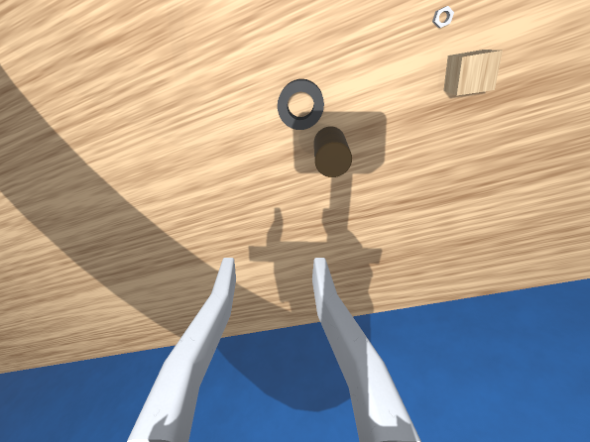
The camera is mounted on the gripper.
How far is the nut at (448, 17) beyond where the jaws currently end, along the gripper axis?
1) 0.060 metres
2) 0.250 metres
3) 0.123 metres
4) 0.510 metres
2
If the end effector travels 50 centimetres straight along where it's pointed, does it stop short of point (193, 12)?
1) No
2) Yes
1
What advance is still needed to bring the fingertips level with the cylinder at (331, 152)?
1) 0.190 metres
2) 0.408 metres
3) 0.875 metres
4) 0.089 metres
1
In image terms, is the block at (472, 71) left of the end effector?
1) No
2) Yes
1
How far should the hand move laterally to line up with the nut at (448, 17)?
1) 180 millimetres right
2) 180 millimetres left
1
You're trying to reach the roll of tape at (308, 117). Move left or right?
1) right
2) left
1
